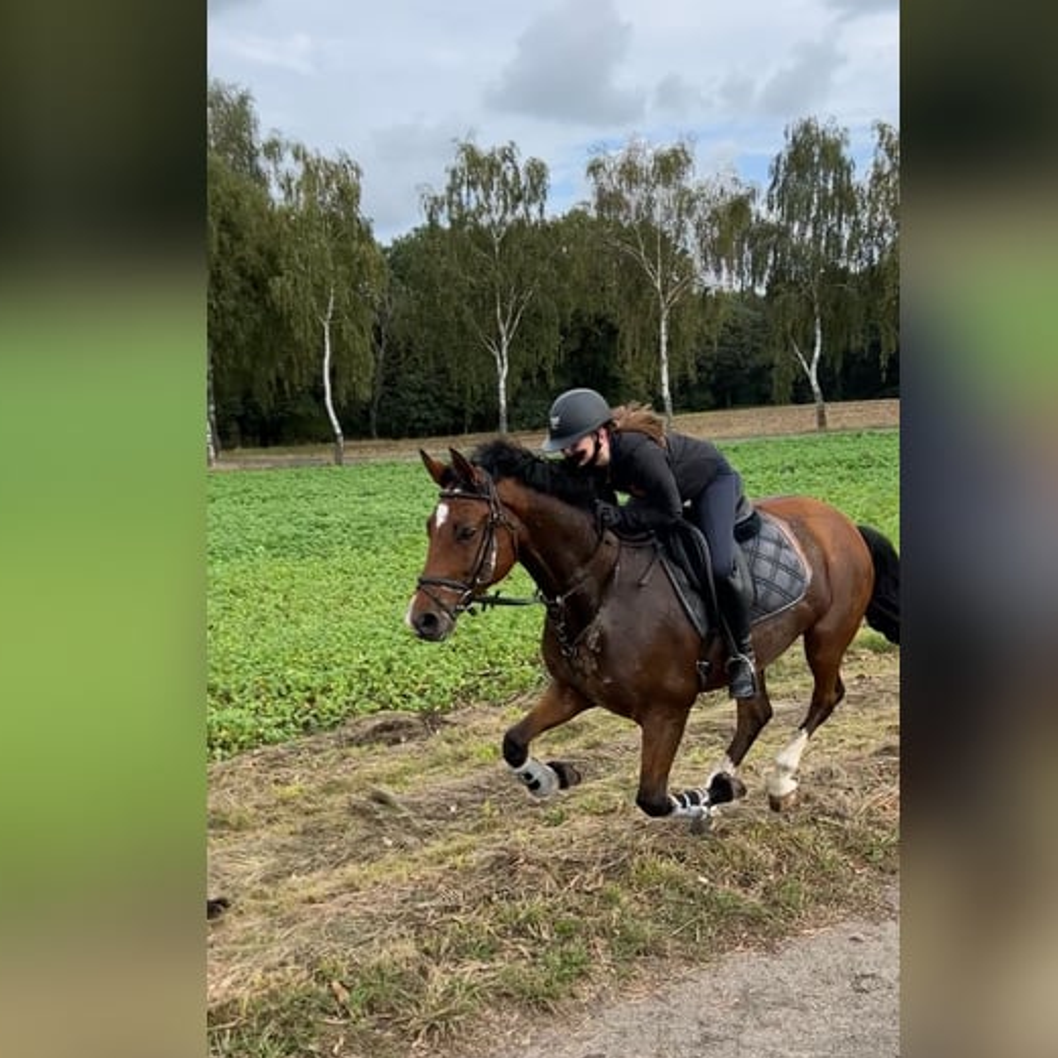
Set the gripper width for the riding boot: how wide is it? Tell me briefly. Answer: About 0.11 metres, judging by the image.
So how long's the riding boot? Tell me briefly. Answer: Around 0.52 metres long.
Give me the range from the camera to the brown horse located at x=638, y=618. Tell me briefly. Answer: Maybe 4.54 metres.
